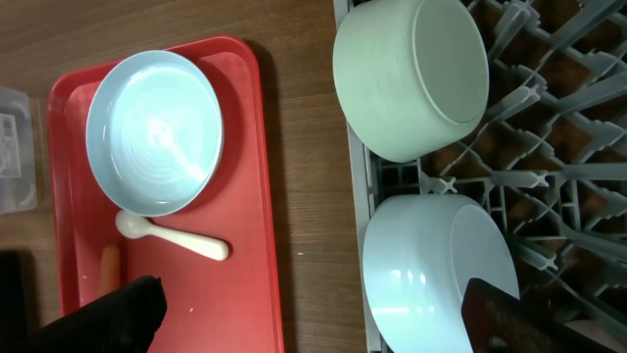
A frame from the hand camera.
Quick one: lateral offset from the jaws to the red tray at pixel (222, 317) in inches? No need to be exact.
For the red tray at pixel (222, 317): 4 in left.
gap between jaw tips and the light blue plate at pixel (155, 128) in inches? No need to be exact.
That's about 13 in.
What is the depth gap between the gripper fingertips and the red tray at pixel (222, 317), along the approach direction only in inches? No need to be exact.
7 in or so.
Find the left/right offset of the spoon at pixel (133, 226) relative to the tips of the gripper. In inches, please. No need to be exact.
Maybe 8 in left.
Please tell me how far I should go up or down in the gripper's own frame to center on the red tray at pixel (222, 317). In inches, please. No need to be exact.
Move 9 in down.
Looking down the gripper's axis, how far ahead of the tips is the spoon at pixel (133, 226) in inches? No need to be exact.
Approximately 9 in.
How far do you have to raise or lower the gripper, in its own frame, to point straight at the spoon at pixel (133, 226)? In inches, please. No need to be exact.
The gripper's vertical error to the spoon at pixel (133, 226), expressed in its own frame, is 5 in down.
